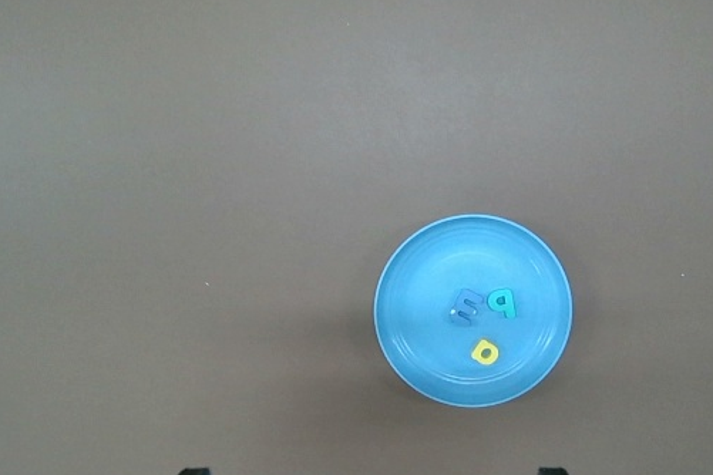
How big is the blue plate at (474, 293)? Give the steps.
Physical size ≈ 19.6 cm
Edges: (375, 310), (571, 310)
Apparent size = 571 - 375 = 196 px
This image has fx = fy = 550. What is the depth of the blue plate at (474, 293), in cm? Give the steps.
Depth = focal length × physical size / apparent size = 550 × 19.6 / 196 = 55.0 cm
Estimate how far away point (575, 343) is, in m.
0.576
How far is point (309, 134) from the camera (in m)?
0.557
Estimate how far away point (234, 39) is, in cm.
54.6
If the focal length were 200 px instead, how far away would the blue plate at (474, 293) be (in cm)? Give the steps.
Depth = focal length × physical size / apparent size = 200 × 19.6 / 196 = 20.0 cm
